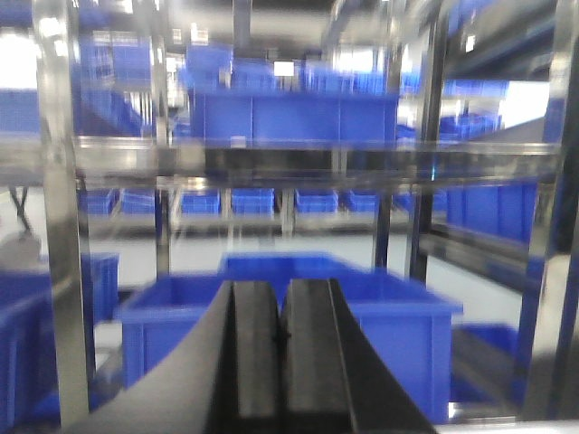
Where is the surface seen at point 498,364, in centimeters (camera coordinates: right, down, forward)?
(38.3, 29.0, 78.5)

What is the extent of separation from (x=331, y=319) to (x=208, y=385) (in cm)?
3.3

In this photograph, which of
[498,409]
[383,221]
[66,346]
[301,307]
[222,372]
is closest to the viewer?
[222,372]

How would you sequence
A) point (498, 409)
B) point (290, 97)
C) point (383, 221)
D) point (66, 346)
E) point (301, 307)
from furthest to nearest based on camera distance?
point (383, 221), point (290, 97), point (498, 409), point (66, 346), point (301, 307)

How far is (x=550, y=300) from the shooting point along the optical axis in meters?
0.631

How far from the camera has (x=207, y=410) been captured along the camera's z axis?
2.55 inches

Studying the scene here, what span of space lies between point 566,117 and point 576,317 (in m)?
0.305

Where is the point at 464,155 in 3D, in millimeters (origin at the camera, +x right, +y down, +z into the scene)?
(241, -55, 581)

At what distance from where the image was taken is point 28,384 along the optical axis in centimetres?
63.3

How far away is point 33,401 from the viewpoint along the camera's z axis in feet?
2.132

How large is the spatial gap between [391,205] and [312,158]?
0.735 meters

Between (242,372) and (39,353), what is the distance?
0.700 metres

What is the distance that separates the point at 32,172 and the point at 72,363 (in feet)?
0.827

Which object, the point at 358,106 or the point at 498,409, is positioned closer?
the point at 498,409

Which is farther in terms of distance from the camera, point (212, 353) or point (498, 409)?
point (498, 409)

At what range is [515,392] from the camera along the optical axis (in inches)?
27.10

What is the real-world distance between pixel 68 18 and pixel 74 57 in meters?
0.041

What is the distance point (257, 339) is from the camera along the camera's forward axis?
9.2cm

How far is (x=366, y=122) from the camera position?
0.886 m

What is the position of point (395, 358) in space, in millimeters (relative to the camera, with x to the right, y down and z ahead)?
(161, 221, 620)

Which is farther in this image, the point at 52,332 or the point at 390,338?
the point at 52,332

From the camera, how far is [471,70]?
1.036 meters

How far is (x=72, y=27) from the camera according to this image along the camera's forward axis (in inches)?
20.07
